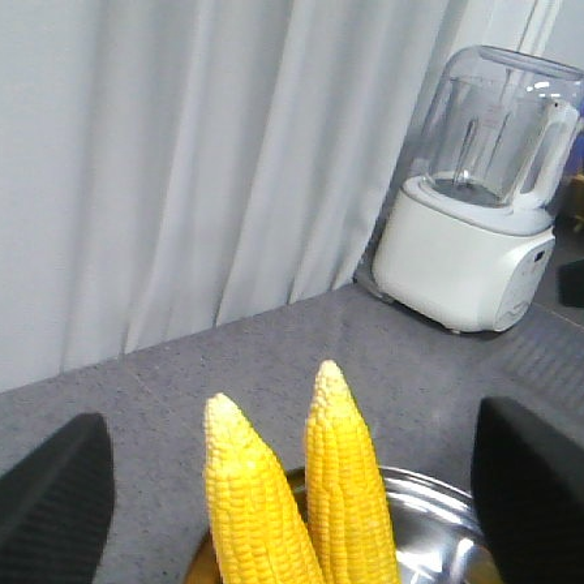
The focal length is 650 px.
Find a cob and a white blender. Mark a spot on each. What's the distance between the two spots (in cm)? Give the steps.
Cob: pixel (350, 524), depth ≈ 35.5 cm
White blender: pixel (466, 247), depth ≈ 84.0 cm
Difference in the image plane ≈ 26.4 cm
Depth difference = 84.0 - 35.5 = 48.5 cm
Straight-line distance = √(difference in the image plane² + depth difference²) = √(26.4² + 48.5²) = 55.2 cm
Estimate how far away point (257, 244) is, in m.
0.78
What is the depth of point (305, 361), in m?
0.77
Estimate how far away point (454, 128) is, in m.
0.87
